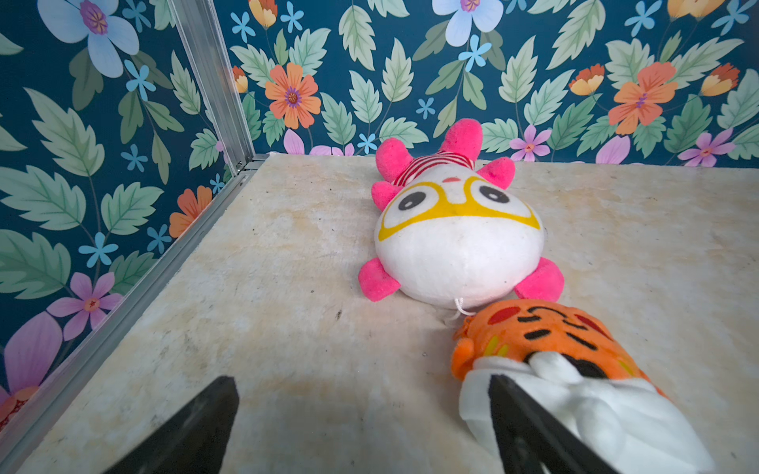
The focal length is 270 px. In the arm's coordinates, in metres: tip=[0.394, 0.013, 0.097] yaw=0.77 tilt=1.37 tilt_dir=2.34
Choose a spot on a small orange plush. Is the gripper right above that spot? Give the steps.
Small orange plush: at (518, 328)
Going straight down, the gripper lands at: (370, 462)
Offset right in the image ≈ 0.084 m
Offset up in the image ≈ 0.044 m
Image right, in the arm's axes = (cos(yaw), sin(yaw)) = (cos(0.77), sin(0.77)) = (0.718, 0.696)
Image up, in the arm's axes = (-sin(yaw), cos(yaw)) = (-0.696, 0.718)
Move = offset right × image right + offset up × image up = 0.084 × (0.718, 0.696) + 0.044 × (-0.696, 0.718) = (0.030, 0.090) m
New position = tip + move = (0.394, 0.013) + (0.030, 0.090) = (0.424, 0.103) m
Distance to move = √(0.030² + 0.090²) = 0.095 m
Lined up (within 0.02 m)? 0.095 ≥ 0.02, so no
